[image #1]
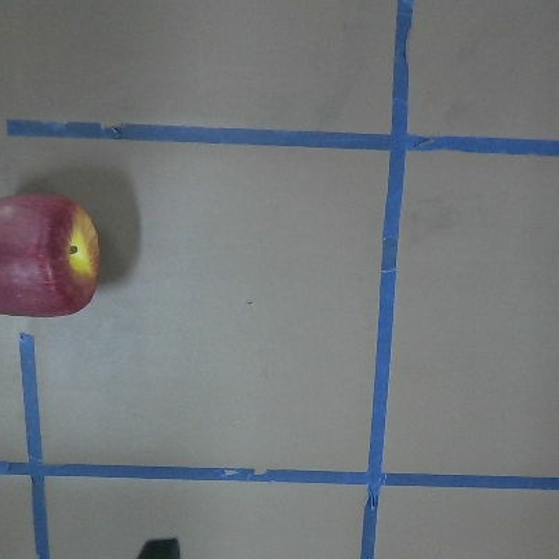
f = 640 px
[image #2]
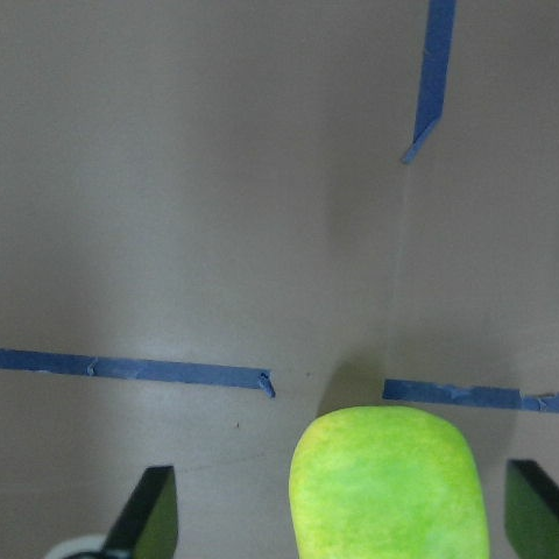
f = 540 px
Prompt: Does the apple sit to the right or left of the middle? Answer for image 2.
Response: Right

